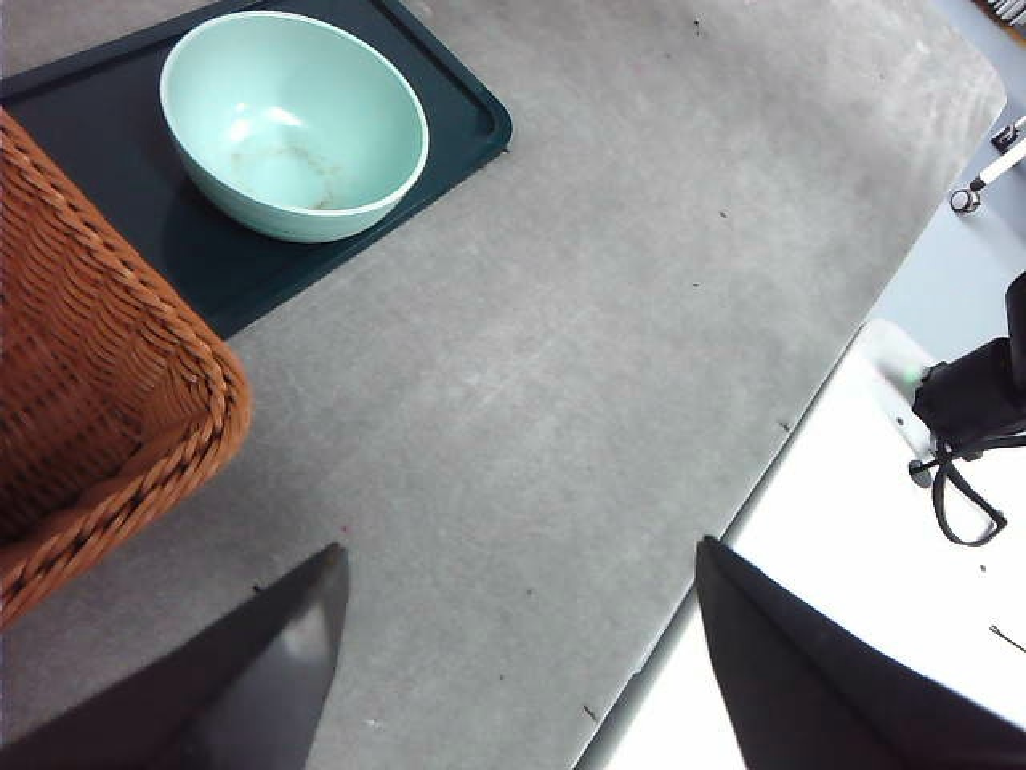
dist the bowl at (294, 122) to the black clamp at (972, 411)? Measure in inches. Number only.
17.6
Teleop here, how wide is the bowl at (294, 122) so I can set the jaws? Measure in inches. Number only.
4.8
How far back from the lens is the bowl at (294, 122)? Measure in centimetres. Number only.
39.7
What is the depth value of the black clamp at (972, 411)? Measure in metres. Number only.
0.469
